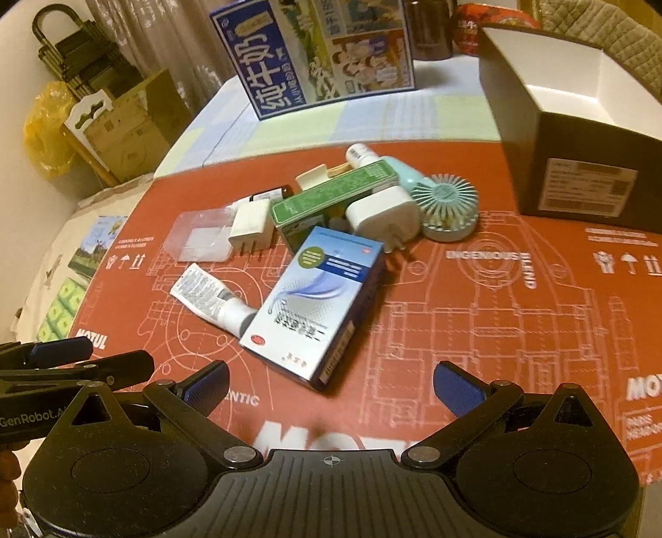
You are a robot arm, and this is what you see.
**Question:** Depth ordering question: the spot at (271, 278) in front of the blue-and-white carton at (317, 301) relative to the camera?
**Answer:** No

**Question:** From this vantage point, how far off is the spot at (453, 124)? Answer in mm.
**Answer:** Around 377 millimeters

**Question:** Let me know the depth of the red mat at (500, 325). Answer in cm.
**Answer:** Around 21.5 centimeters

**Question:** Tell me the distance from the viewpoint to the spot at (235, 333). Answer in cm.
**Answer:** Around 24.8 centimeters

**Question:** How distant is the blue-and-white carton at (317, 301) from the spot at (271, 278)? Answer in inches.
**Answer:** Around 3.5 inches

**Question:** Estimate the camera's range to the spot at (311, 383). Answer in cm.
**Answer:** Around 19.6 centimeters

